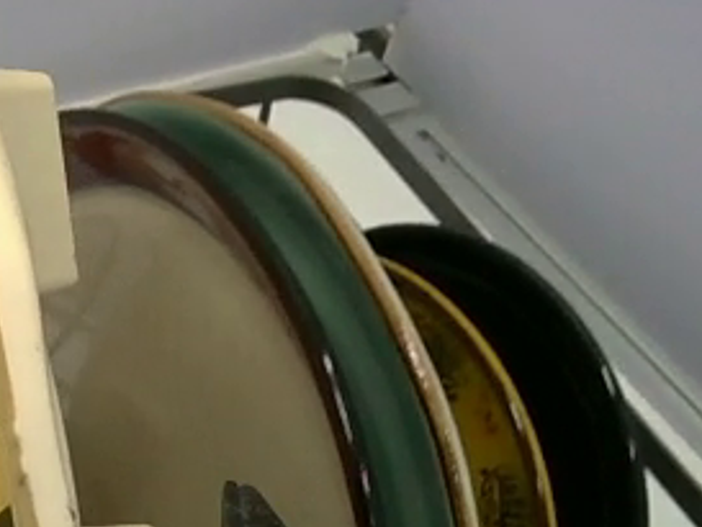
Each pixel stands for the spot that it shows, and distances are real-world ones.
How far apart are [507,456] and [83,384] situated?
4.11 inches

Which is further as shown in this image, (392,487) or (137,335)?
(137,335)

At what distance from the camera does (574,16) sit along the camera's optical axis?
1.699 ft

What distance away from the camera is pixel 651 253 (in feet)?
1.678

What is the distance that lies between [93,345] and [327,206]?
0.247ft

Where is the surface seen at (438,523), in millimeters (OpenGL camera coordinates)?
(15, -44, -174)

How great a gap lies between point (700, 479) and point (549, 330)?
7.68 inches

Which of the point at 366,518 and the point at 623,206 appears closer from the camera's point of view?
the point at 366,518

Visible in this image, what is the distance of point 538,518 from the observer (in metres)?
0.243

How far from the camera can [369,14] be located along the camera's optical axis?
0.606 meters

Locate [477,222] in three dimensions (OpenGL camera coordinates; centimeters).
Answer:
(6.0, 1.9, -52.4)

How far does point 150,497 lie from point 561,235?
1.145ft

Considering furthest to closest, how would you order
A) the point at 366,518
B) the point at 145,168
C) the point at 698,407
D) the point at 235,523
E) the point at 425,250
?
the point at 698,407 > the point at 425,250 > the point at 145,168 > the point at 366,518 > the point at 235,523

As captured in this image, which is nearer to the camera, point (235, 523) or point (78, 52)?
point (235, 523)

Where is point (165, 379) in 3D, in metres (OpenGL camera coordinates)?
(-0.041, -0.025, -0.221)

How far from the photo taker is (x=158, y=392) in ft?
0.735

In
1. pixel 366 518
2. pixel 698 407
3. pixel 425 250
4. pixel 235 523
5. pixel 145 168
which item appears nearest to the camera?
pixel 235 523

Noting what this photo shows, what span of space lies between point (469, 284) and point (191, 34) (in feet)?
0.982

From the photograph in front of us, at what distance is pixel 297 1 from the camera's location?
1.852 feet

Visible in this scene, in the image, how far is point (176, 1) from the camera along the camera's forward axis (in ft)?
1.682

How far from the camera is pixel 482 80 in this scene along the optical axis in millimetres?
569

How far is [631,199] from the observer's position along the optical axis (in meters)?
0.515

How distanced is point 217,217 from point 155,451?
0.197ft
